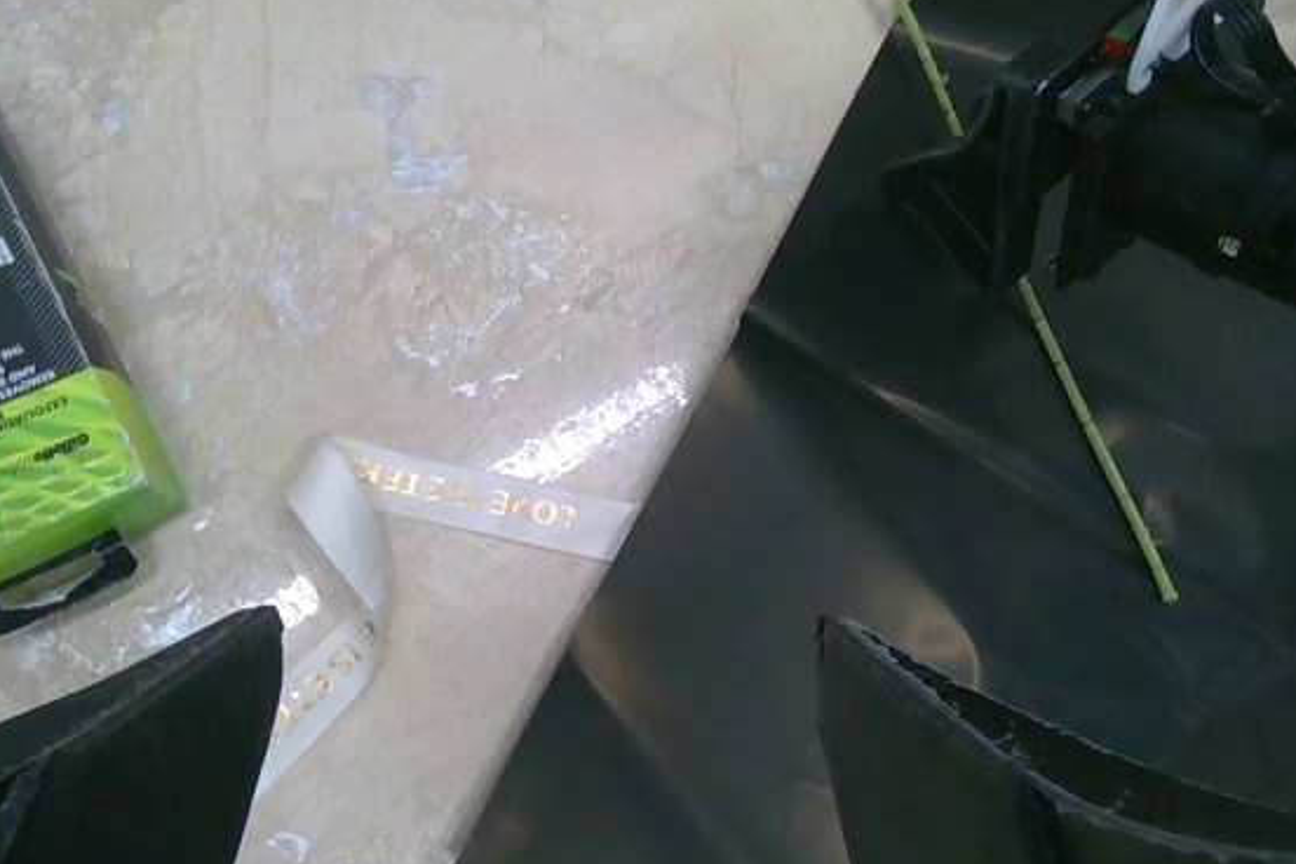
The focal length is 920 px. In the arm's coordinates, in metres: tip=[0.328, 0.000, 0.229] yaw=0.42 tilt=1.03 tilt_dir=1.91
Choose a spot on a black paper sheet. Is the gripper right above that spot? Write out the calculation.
Black paper sheet: pixel (879, 468)
Spot straight below the gripper: (493, 643)
Gap right in the image ≈ 0.165 m
Gap up in the image ≈ 0.075 m
Image right, in the arm's axes = (cos(yaw), sin(yaw)) = (cos(0.42), sin(0.42)) = (0.913, 0.408)
Image up, in the arm's axes = (-sin(yaw), cos(yaw)) = (-0.408, 0.913)
Move = gap right × image right + gap up × image up = 0.165 × (0.913, 0.408) + 0.075 × (-0.408, 0.913) = (0.120, 0.136) m
Goal = tip + move = (0.328, 0.000) + (0.120, 0.136) = (0.448, 0.136) m
Distance to move = √(0.120² + 0.136²) = 0.181 m
Lined up (within 0.02 m)? 0.181 ≥ 0.02, so no
